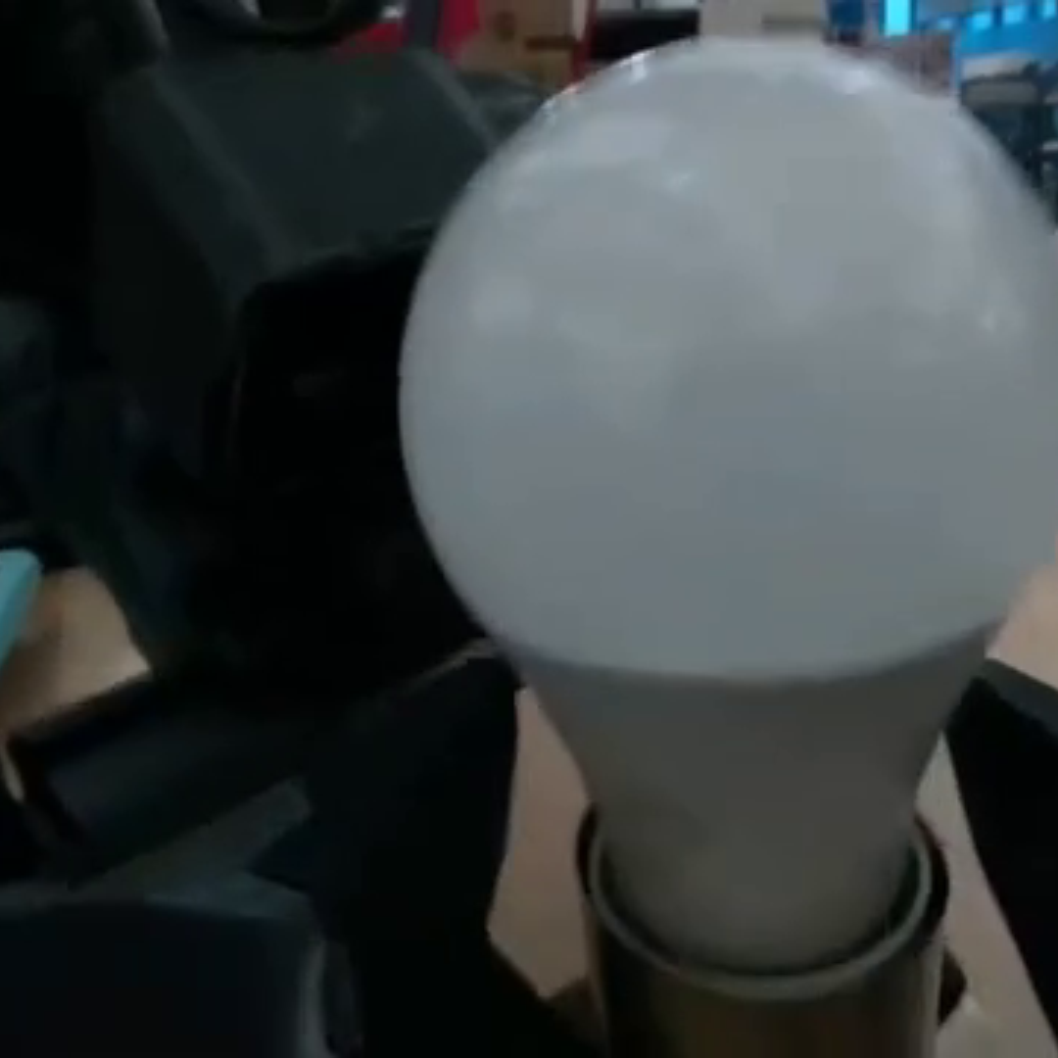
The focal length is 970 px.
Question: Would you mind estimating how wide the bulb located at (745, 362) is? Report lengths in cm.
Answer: 4.7 cm

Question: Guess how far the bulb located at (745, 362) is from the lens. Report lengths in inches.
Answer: 2.4 in

